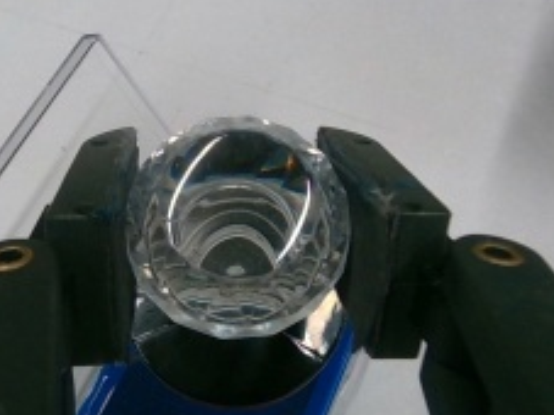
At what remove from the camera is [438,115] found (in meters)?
0.263

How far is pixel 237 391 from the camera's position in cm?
10.5

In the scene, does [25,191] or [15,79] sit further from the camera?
[15,79]

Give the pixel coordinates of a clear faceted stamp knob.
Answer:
(237,228)

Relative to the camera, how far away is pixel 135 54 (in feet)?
0.896

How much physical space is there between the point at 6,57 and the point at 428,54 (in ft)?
0.727

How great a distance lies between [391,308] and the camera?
0.285 feet

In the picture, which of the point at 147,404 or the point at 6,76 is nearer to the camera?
the point at 147,404

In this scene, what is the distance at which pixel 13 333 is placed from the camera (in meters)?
0.059

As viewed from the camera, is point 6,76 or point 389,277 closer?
point 389,277

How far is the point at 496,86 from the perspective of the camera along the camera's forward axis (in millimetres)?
271

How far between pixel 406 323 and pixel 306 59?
20.9cm

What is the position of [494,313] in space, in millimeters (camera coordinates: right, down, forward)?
(26, 13, 69)

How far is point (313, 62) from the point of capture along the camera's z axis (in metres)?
0.274

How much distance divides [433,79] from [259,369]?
0.676ft

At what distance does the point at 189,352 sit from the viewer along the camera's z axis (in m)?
0.105

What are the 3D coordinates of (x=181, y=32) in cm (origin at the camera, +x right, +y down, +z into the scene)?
(-5.2, -9.4, 28.0)
